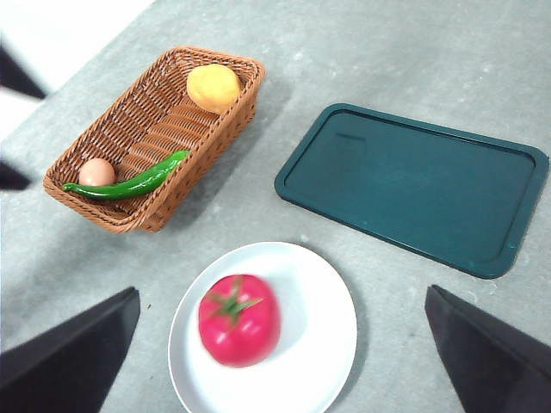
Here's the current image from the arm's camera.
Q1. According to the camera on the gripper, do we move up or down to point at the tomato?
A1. In image space, the end effector points at the tomato after moving down.

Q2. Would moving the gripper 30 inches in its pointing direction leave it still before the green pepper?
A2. no

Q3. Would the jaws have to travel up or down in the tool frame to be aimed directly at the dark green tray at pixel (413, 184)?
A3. For pointing at the dark green tray at pixel (413, 184), the required vertical shift in the gripper frame is down.

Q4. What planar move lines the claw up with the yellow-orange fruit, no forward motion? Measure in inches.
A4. Along its own axes, the gripper should go toward the yellow-orange fruit by 3.5 inches to the left and 1.3 inches up.

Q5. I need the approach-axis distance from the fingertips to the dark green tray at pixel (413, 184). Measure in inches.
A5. To be level with the dark green tray, the gripper must still advance 12.0 inches.

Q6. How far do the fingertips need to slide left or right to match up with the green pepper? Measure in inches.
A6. The side offset from the fingertips to the green pepper works out to 7.6 inches to the left.

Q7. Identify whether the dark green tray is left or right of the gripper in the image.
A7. In the photo, the dark green tray is found to the right of the gripper.

